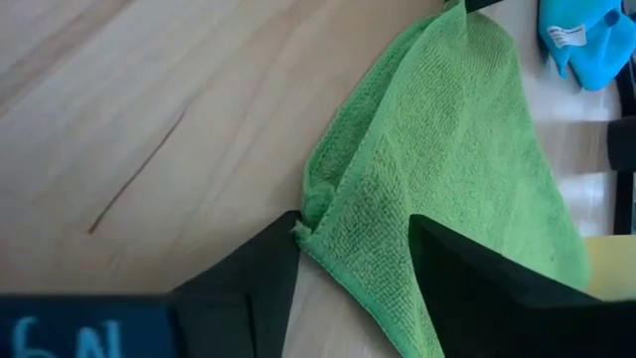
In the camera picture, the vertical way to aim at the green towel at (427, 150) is up.
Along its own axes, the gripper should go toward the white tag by 19.3 cm to the right and 7.3 cm up.
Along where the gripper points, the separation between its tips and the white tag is 19.1 cm.
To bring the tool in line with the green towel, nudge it right.
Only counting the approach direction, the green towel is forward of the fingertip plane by 4.4 cm.
